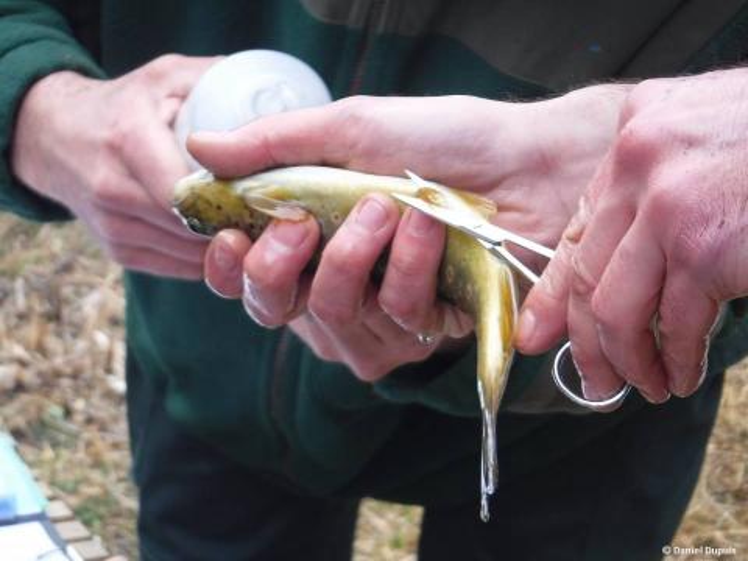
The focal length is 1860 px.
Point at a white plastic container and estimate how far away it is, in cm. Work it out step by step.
Position in the image: (248, 92)
Edge pixels: (176, 117), (314, 70)
Span in pixels = sqrt((314 - 176)^2 + (117 - 70)^2) = 146 px
Actual span ≈ 6.0 cm
Depth = focal length * actual span / span in pixels = 1860 * 6.0 / 146 = 76.4 cm
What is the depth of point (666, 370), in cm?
62.9
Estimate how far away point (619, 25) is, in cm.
76.8
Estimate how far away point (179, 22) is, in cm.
89.8
